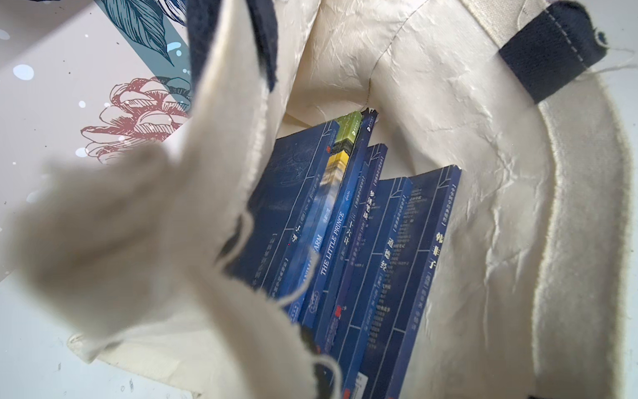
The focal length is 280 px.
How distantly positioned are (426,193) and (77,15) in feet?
1.881

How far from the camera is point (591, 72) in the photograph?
0.135 meters

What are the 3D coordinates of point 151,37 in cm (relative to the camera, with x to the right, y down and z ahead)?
(-31.3, -28.2, 47.6)

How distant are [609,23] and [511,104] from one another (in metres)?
0.284

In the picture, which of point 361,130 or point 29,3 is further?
point 29,3

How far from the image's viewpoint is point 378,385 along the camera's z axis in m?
0.177

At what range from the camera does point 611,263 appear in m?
0.101

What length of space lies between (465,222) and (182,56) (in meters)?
0.565

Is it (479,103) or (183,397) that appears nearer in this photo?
(479,103)

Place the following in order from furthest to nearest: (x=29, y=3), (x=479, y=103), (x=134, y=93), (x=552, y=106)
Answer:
(x=134, y=93)
(x=29, y=3)
(x=479, y=103)
(x=552, y=106)

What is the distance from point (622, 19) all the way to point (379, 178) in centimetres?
32.9

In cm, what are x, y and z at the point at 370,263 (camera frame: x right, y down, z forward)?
(3.6, 4.3, 21.4)

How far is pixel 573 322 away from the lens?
101 mm

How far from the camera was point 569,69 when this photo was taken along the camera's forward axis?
14.3cm

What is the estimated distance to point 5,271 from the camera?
18.86 inches

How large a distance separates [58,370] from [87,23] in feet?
1.567

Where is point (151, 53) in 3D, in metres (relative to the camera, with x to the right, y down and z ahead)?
(-0.318, -0.260, 0.487)

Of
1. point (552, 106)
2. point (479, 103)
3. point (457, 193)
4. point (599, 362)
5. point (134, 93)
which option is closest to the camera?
point (599, 362)

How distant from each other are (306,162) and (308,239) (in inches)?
2.91

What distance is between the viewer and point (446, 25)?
223 millimetres

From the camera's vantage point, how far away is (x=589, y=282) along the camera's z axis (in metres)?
0.103

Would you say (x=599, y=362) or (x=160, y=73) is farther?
(x=160, y=73)

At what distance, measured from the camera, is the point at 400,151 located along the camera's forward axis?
0.245m
